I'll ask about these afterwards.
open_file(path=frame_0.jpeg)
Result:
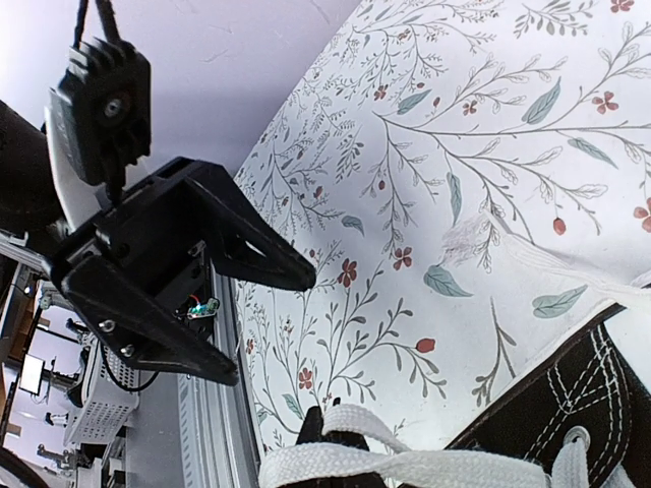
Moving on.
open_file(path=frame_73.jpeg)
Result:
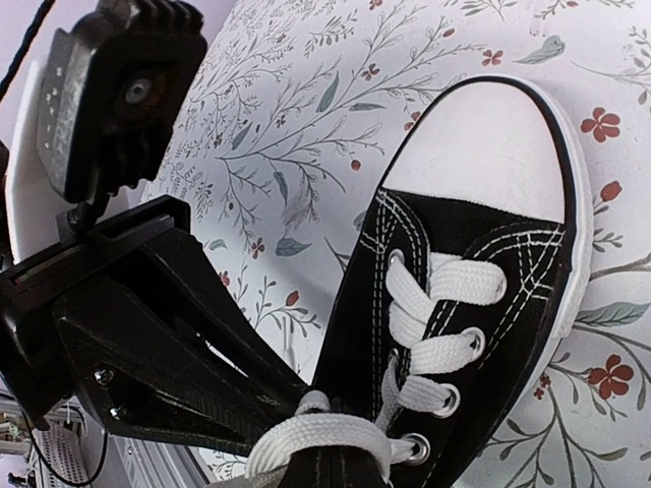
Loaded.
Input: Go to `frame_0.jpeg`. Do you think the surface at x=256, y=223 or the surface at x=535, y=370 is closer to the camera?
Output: The surface at x=535, y=370.
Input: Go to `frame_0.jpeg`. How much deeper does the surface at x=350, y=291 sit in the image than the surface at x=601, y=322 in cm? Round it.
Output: Approximately 14 cm.
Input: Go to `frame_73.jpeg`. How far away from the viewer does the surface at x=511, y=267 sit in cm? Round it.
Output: Approximately 8 cm.
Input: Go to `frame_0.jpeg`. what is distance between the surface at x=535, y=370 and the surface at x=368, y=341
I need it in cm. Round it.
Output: Approximately 11 cm.
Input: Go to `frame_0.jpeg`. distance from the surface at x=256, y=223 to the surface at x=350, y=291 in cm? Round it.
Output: Approximately 9 cm.
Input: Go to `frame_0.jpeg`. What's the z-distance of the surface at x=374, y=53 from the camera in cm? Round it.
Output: Approximately 32 cm.
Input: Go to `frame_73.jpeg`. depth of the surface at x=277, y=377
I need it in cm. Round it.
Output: Approximately 10 cm.
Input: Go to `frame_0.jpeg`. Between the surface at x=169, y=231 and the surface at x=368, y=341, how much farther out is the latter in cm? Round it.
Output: Approximately 3 cm.
